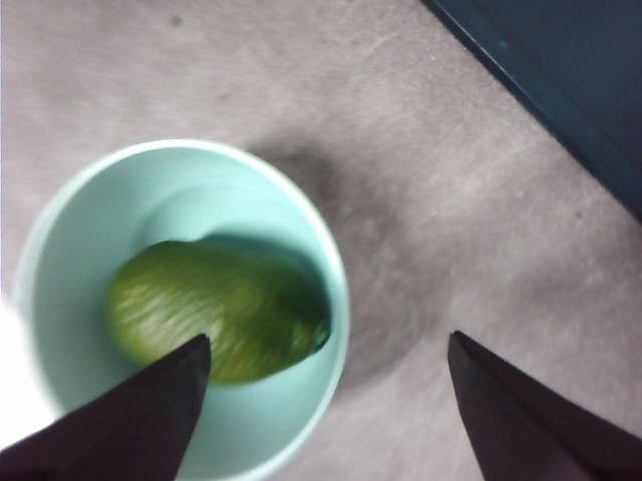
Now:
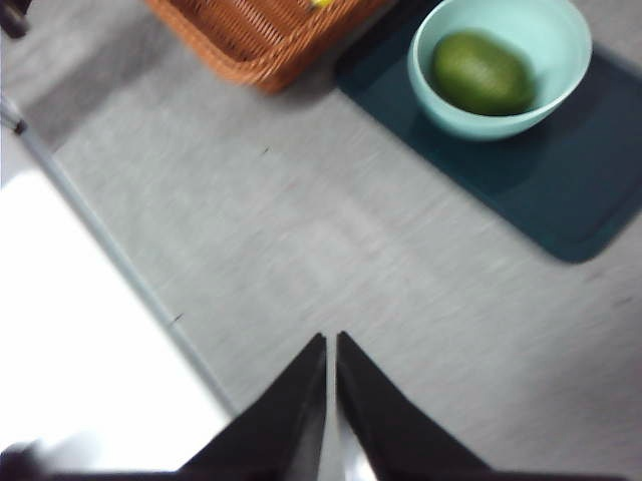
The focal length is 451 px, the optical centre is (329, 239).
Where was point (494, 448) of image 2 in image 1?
out of view
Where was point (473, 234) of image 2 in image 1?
[556, 219]
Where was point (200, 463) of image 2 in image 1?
on the gripper
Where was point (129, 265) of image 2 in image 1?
out of view
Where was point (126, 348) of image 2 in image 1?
out of view
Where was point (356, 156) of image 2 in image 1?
[348, 39]
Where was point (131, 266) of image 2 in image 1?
out of view
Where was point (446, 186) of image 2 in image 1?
[518, 116]
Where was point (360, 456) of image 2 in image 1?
on the gripper
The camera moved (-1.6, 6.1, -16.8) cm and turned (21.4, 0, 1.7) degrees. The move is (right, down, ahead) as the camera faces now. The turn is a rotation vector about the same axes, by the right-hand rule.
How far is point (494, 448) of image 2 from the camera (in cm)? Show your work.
Same point in image 1: out of view, so can't triangulate
Depth ≈ 29.6 cm
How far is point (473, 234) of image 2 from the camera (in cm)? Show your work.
Same point in image 1: (556, 219)
Lens distortion: small
With the camera's turn undone = (556, 219) rotated by (-21.4, 0, -1.7) degrees = (570, 386)
Disparity in y = 386 - 234 = 152 px
Pixels from centre = 386 - 239 = 147 px
Depth = (focal length × move down - pixels from centre × move ahead) / disparity = (451 × 6.1 - 147 × (-16.8)) / 152 = (2751.1 - (-2469.6)) / 152 = 5220.7 / 152 = 34.3 cm
